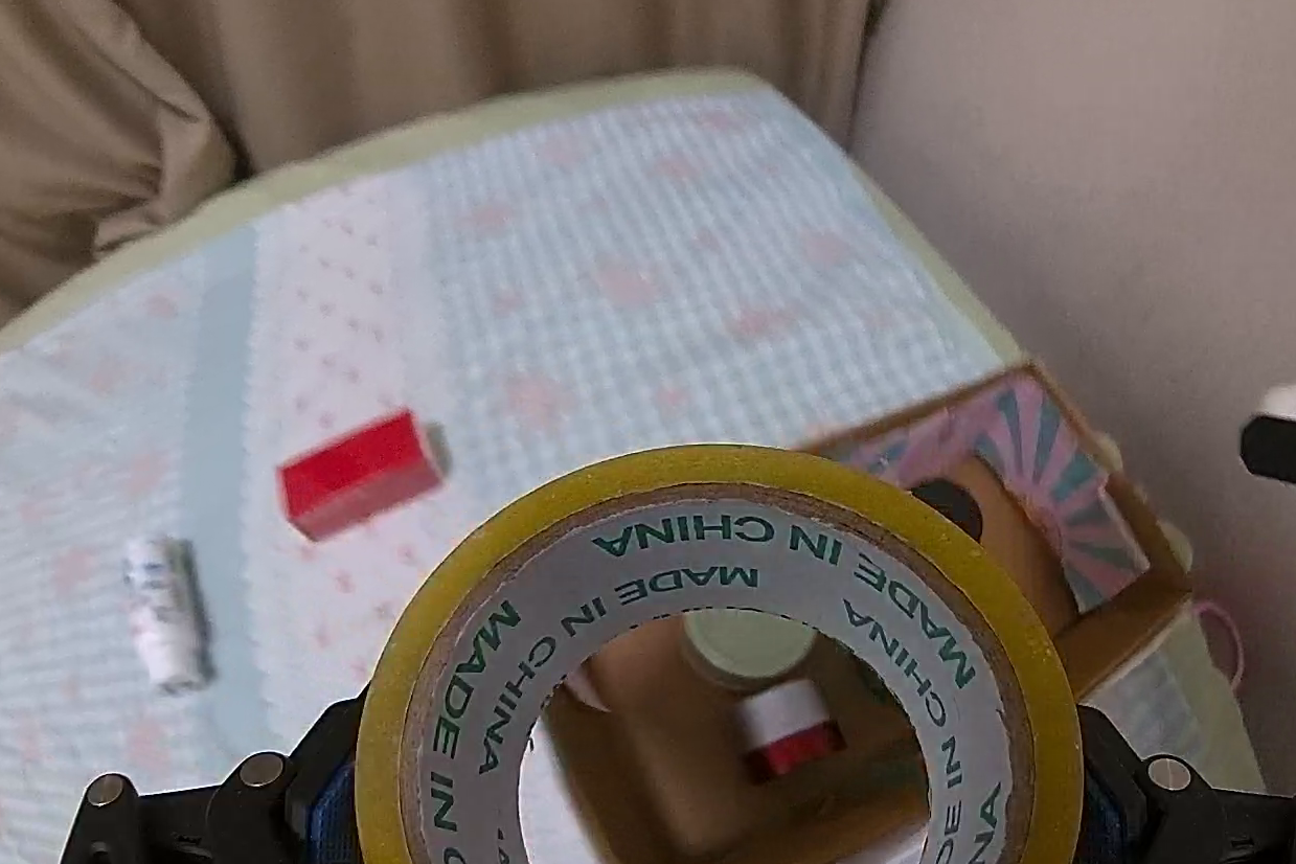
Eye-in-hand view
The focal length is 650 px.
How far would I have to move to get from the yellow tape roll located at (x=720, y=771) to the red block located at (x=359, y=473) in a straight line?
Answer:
Between the yellow tape roll located at (x=720, y=771) and the red block located at (x=359, y=473), the distance is 28.5 cm.
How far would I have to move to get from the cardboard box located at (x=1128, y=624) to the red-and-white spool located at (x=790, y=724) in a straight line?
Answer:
Between the cardboard box located at (x=1128, y=624) and the red-and-white spool located at (x=790, y=724), the distance is 19.7 cm.
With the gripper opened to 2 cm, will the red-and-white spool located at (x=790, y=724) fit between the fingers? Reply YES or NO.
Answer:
NO
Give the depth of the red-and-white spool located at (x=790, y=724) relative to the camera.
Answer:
Along the camera's viewing axis, the red-and-white spool located at (x=790, y=724) is 29.8 cm out.
